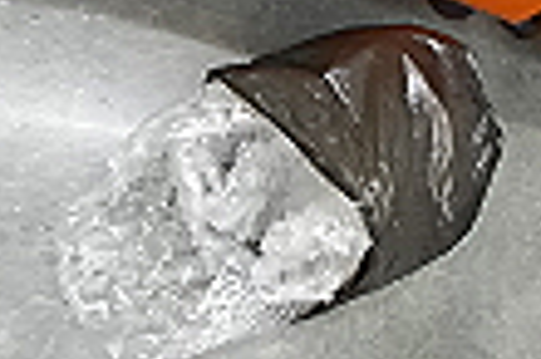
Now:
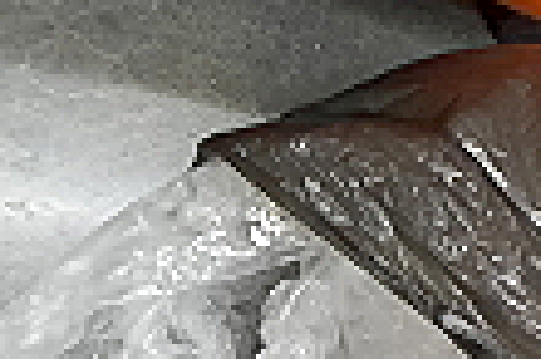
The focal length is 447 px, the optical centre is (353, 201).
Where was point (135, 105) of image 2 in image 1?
[167, 43]
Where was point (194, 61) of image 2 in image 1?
[204, 15]
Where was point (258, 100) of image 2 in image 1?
[246, 44]
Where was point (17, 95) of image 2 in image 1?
[100, 34]
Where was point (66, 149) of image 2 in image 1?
[128, 69]
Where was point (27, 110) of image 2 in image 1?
[105, 43]
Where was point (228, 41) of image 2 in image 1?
[227, 2]
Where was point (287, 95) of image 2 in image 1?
[266, 41]
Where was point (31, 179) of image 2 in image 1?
[110, 85]
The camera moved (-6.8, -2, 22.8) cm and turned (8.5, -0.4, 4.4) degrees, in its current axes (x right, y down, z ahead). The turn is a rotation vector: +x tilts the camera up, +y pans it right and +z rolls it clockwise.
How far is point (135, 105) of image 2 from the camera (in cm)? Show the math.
In image 1: (167, 43)
Lens distortion: small
Without the rotation = (167, 43) rotated by (-8.5, 0.4, -4.4) degrees = (169, 128)
Shift in x = 169 − 135 = 34 px
Pixels from centre = 169 − 353 = -184 px
Depth = (focal length × move right − pixels from centre × move ahead) / shift = (447 × (-6.8) − (-184) × 22.8) / 34 = (-3039.6 − (-4195.2)) / 34 = 1155.6 / 34 = 34.0 cm
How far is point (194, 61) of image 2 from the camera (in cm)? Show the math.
In image 1: (204, 15)
Lens distortion: small
Without the rotation = (204, 15) rotated by (-8.5, 0.4, -4.4) degrees = (204, 100)
Shift in y = 100 − 61 = 39 px
Pixels from centre = 100 − 201 = -101 px
Depth = (focal length × move down − pixels from centre × move ahead) / shift = (447 × (-2) − (-101) × 22.8) / 39 = (-894 − (-2302.8)) / 39 = 1408.8 / 39 = 36.1 cm
